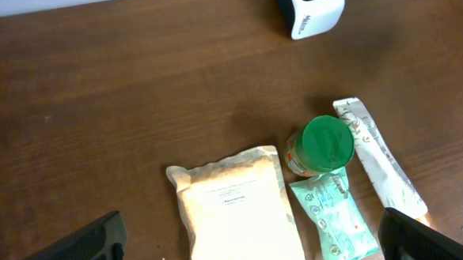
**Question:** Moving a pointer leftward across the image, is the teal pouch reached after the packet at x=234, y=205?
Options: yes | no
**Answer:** no

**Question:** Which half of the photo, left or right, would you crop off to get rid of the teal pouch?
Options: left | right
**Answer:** right

